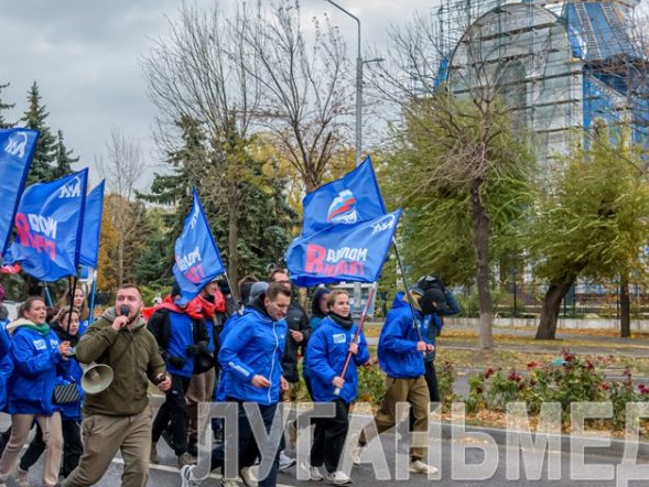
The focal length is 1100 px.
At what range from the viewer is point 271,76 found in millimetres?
25236

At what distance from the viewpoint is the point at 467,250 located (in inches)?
1358

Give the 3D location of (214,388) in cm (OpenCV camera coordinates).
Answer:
(-102, 133, 1008)

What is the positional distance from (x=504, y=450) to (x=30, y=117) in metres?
39.9

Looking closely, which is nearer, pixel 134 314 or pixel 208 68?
pixel 134 314

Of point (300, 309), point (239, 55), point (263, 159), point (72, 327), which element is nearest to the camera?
point (72, 327)

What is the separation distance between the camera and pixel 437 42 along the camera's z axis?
2597 centimetres

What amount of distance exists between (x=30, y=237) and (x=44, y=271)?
0.37m

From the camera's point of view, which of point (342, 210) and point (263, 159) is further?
point (263, 159)

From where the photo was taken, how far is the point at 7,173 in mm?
7623

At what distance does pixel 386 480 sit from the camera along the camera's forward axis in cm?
956

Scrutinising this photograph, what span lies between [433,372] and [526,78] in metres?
19.7

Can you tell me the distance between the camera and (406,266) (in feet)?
115

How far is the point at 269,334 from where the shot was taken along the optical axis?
832 centimetres

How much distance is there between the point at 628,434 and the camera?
1148 centimetres

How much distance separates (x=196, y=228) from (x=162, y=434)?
8.72ft

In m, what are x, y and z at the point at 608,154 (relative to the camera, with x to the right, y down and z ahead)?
(8.12, -2.56, 32.26)

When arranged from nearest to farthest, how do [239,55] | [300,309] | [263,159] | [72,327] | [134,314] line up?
[134,314]
[72,327]
[300,309]
[239,55]
[263,159]

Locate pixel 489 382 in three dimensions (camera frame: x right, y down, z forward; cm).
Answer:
(205, 174, 1401)

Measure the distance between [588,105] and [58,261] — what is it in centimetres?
4089

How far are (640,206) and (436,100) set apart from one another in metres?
9.11

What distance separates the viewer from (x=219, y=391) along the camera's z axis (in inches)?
339

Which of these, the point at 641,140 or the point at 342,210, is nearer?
the point at 342,210
